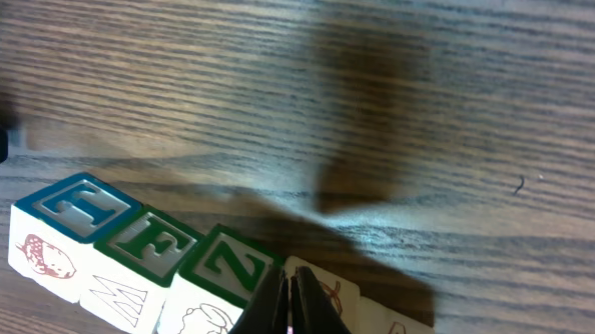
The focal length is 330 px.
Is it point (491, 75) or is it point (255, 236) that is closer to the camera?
point (491, 75)

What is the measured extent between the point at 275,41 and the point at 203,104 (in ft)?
0.106

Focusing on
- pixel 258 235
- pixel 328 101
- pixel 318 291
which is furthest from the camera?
pixel 258 235

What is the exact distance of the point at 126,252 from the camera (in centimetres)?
10.6

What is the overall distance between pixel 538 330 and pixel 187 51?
15.1cm

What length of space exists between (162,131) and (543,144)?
120mm

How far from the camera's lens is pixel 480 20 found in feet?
0.276

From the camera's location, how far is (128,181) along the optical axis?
127 mm

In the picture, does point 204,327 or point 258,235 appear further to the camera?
point 258,235

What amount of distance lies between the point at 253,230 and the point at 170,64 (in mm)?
66

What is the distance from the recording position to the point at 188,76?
0.106 metres

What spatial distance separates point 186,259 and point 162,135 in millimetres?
45

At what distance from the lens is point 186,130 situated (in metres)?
0.113

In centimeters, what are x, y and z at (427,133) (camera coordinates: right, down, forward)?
(3.8, -1.0, 9.7)

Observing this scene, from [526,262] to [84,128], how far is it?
0.163 metres

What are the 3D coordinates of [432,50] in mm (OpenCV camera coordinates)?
(37, -32, 89)

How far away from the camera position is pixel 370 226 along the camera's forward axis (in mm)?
112

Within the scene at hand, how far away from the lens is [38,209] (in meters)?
0.106

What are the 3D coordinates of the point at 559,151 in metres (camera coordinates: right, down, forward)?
(0.073, -0.004, 0.091)

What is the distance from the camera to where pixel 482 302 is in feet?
0.373

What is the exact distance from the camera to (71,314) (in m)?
0.168

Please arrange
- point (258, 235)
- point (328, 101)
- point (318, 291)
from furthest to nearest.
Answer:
point (258, 235), point (328, 101), point (318, 291)

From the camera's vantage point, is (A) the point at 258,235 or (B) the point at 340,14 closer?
(B) the point at 340,14
